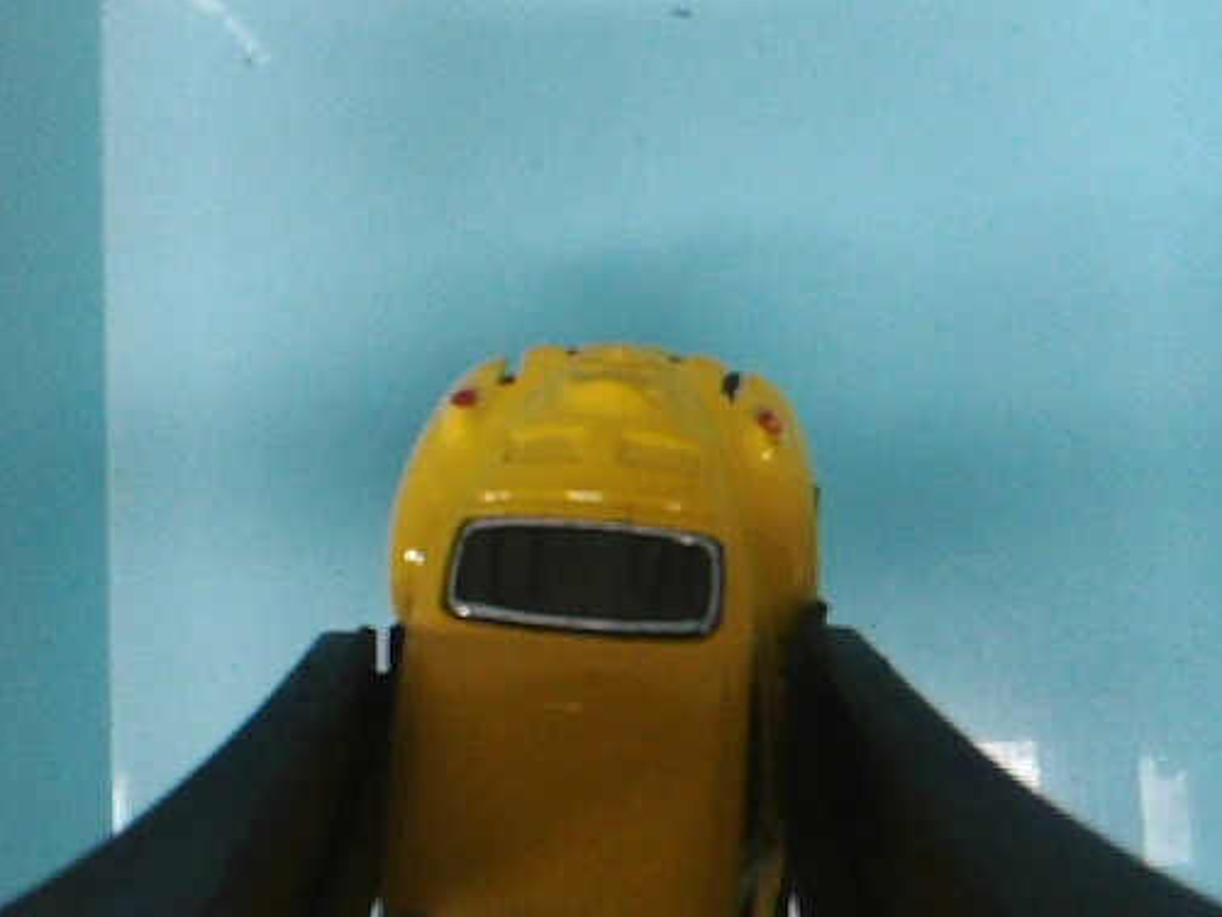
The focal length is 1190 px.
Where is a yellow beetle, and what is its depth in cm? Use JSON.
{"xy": [608, 518], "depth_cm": 11.2}
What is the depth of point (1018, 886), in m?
0.073
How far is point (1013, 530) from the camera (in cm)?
22.2
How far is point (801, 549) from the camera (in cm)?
12.7
